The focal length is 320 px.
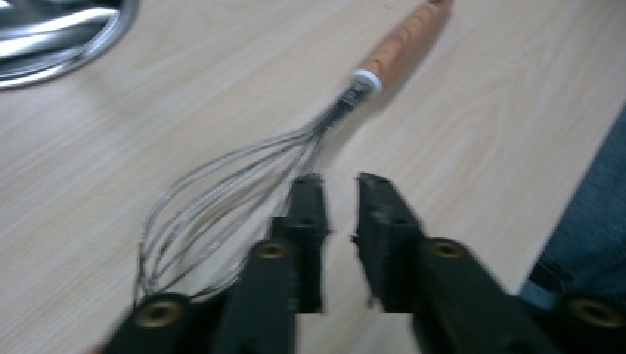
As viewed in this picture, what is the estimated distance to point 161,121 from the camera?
184 mm

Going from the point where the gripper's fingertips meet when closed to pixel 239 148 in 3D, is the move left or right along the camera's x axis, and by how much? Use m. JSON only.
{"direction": "left", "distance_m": 0.051}

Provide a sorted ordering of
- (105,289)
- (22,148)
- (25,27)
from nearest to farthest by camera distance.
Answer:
1. (105,289)
2. (22,148)
3. (25,27)

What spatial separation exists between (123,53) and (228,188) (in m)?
0.12

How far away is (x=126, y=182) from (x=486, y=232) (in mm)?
189

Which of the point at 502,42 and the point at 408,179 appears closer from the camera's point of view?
the point at 408,179

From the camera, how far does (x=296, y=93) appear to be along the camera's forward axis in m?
0.20

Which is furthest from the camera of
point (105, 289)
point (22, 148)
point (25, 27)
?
point (25, 27)

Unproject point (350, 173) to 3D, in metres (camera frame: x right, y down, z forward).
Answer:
(0.020, -0.002, 0.176)

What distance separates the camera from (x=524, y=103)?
202mm

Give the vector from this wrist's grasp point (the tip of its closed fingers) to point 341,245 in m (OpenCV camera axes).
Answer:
(0.005, 0.026, 0.045)

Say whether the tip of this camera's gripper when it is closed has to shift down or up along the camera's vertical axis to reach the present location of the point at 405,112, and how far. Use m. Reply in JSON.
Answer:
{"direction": "up", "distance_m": 0.046}

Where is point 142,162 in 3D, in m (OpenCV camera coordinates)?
(-0.092, -0.008, 0.173)

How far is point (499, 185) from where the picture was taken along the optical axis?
0.18 metres

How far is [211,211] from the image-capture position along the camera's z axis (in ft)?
0.54

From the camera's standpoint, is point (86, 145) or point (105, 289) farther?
point (86, 145)

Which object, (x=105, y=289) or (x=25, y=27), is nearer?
(x=105, y=289)

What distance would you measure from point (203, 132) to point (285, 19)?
0.10m

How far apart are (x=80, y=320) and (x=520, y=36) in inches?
12.16

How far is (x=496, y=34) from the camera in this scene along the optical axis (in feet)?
0.73

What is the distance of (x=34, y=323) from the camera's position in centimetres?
13.8

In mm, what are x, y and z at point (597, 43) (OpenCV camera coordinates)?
(201, -95, 225)

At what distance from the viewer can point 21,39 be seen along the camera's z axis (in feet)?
0.65

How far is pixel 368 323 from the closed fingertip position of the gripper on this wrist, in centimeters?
6.8

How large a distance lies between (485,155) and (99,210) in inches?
8.28

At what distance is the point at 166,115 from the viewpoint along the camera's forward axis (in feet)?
0.61
